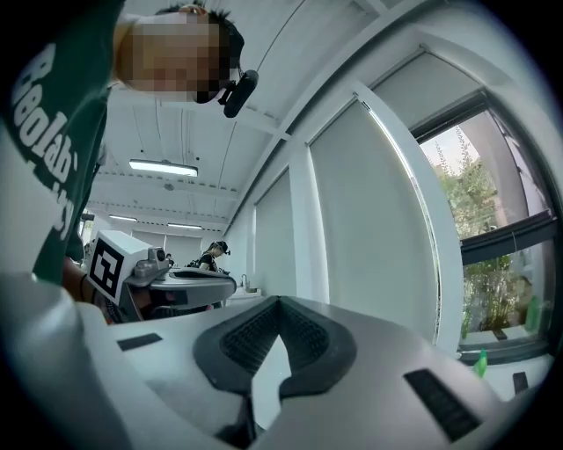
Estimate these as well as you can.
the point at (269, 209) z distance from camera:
81.4 inches
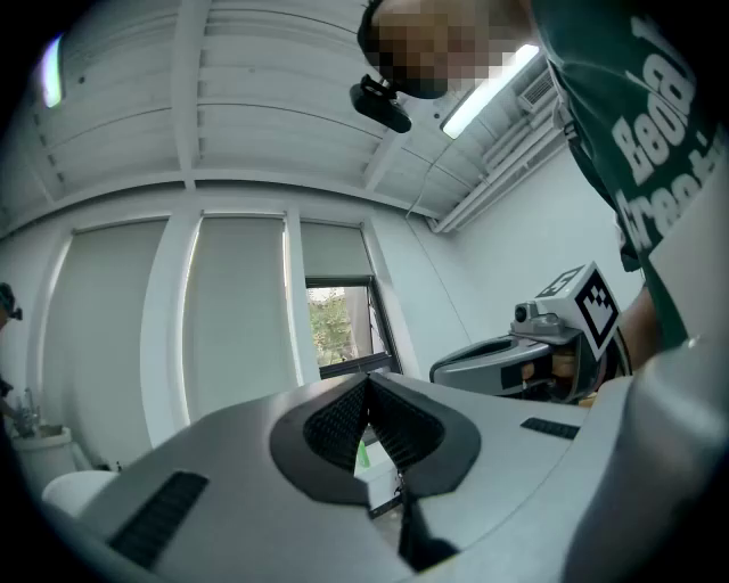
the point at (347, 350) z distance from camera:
59.8 inches
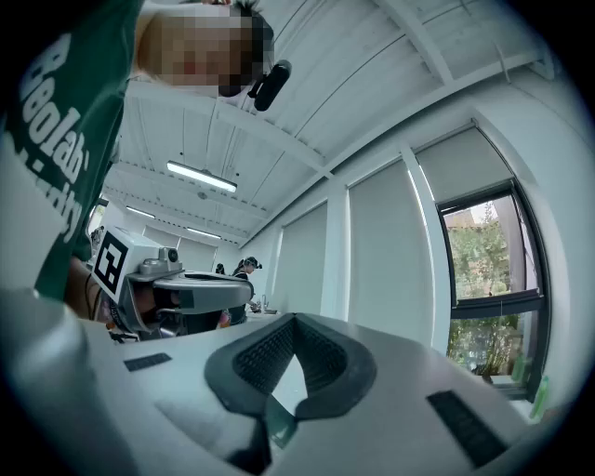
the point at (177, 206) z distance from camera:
110.9 inches
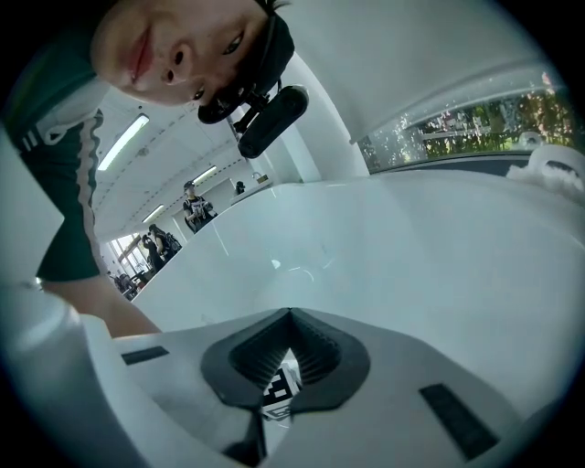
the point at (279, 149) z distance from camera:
46.2 inches
